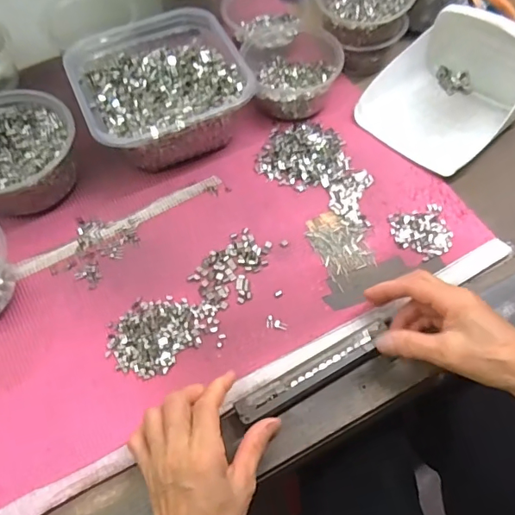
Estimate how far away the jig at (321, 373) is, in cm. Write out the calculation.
Endpoints: (238, 416), (388, 327)
Actual span ≈ 15.0 cm
Span in pixels = sqrt((388 - 238)^2 + (416 - 327)^2) = 174 px
Focal length ≈ 490 px
Distance from the camera = focal length * actual span / span in pixels = 490 * 15.0 / 174 = 42.2 cm
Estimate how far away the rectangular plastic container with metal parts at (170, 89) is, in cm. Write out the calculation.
Endpoints: (84, 119), (245, 60)
Actual span ≈ 19.3 cm
Span in pixels = sqrt((245 - 84)^2 + (119 - 60)^2) = 171 px
Distance from the camera = focal length * actual span / span in pixels = 490 * 19.3 / 171 = 55.3 cm
